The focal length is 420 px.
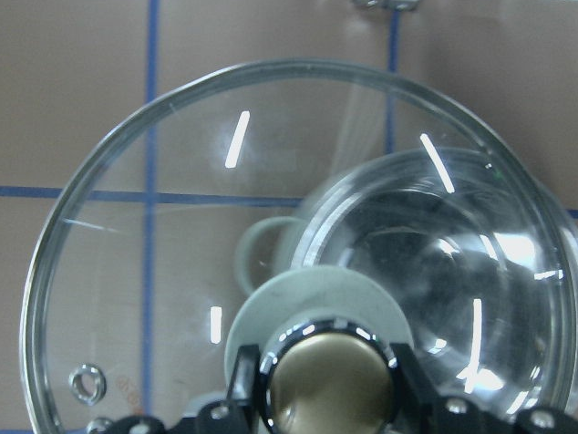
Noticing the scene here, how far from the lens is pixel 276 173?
0.42 metres

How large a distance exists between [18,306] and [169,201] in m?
0.18

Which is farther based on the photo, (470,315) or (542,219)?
(470,315)

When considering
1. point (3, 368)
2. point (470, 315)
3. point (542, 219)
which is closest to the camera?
point (542, 219)

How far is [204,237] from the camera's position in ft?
1.40

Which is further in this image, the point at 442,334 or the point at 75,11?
the point at 75,11

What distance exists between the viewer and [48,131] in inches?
16.31

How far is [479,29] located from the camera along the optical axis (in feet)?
1.45

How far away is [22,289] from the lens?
0.41 metres

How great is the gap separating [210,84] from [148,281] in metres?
0.27

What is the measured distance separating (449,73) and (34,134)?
425 mm

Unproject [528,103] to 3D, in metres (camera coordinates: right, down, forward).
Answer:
(0.255, -0.121, 0.446)

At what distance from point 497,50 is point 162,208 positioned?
1.268 ft

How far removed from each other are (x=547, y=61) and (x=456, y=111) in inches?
12.80

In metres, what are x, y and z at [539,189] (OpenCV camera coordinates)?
(0.128, -0.014, 0.215)

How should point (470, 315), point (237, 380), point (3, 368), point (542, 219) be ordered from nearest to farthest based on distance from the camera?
point (237, 380) → point (542, 219) → point (470, 315) → point (3, 368)

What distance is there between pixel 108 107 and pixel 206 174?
116mm

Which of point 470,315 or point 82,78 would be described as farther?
point 82,78

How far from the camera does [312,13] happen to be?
0.43 metres

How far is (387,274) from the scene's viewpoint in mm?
279

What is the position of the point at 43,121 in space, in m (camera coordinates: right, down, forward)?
(-0.241, -0.094, 0.414)

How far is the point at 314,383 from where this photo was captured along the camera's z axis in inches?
5.12

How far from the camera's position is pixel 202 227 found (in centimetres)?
42.7
